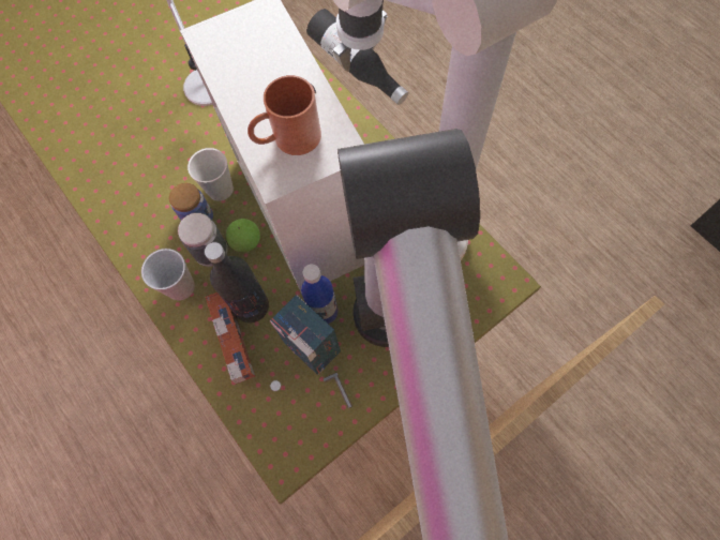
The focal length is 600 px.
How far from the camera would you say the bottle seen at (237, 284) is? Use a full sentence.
The camera sees the bottle seen at (237, 284) at a depth of 1076 millimetres.
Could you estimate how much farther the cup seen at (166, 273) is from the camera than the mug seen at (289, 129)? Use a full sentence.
The extra depth of the cup seen at (166, 273) over the mug seen at (289, 129) is 425 millimetres.
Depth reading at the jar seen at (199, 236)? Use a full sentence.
The jar seen at (199, 236) lies at roughly 1205 millimetres from the camera.
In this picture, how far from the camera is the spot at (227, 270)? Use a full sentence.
By my estimate, the spot at (227, 270) is 1045 millimetres from the camera.
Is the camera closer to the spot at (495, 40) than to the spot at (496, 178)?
yes
